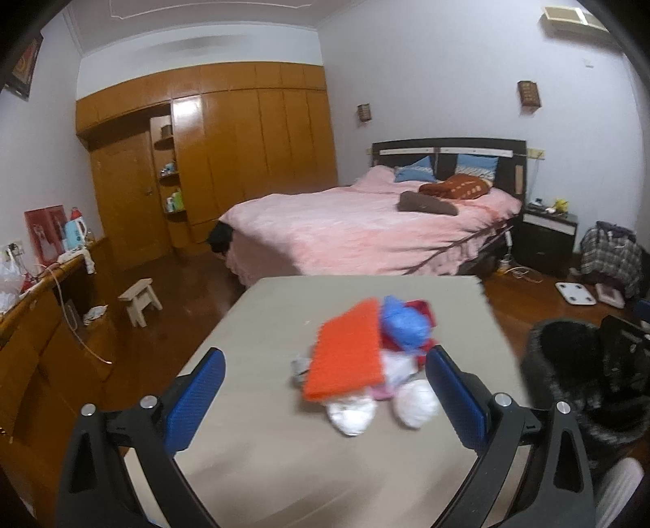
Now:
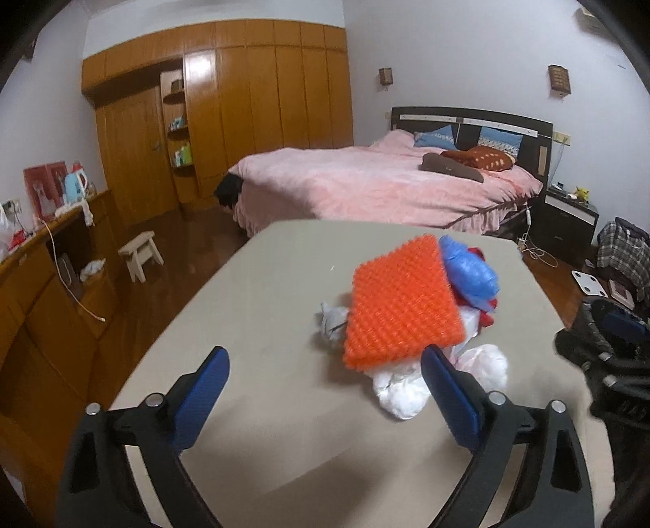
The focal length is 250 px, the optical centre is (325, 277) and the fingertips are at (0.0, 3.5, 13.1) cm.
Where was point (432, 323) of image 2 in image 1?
[364, 369]
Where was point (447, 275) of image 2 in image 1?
[381, 332]
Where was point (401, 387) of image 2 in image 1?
[347, 413]
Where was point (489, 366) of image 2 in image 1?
[417, 397]
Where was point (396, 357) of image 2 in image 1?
[339, 392]
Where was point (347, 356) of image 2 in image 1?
[306, 392]
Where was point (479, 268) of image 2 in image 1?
[411, 322]
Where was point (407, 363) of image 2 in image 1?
[348, 396]
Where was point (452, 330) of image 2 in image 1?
[376, 374]
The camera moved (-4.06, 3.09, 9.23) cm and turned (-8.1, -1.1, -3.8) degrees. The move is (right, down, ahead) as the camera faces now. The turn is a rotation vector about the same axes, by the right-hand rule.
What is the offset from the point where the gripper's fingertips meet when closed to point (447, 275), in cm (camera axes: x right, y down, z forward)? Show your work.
Same point in image 1: (381, 332)
Lens distortion: too large to triangulate
Depth by eye ≈ 23.0 cm
Right of the camera ≈ 12.3 cm
Down from the camera ≈ -0.1 cm
From the fingertips = (right, down, depth) - fingertips = (12.3, -0.1, 23.0) - (0.0, 3.5, 13.1) = (12.3, -3.6, 9.9) cm
Would the fingertips close on that exact spot? no
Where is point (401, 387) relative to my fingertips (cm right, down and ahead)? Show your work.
Same point in image 1: (347, 413)
Lens distortion: too large to triangulate
Depth by eye ≈ 18.5 cm
Right of the camera ≈ 6.3 cm
Down from the camera ≈ 9.1 cm
From the fingertips = (right, down, depth) - fingertips = (6.3, 9.1, 18.5) - (0.0, 3.5, 13.1) = (6.3, 5.6, 5.4) cm
Would the fingertips close on that exact spot? no
